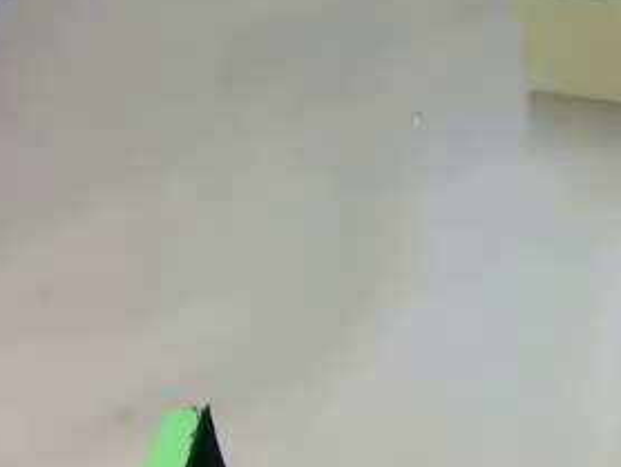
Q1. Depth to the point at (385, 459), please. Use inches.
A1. Approx. 13.8 in

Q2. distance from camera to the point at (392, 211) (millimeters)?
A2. Approx. 384 mm

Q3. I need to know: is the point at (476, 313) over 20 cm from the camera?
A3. Yes

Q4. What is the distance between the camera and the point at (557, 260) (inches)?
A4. Approx. 13.8 in

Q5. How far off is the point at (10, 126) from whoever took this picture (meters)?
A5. Approx. 0.481 m

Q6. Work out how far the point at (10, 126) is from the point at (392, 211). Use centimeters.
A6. Approx. 25.3 cm

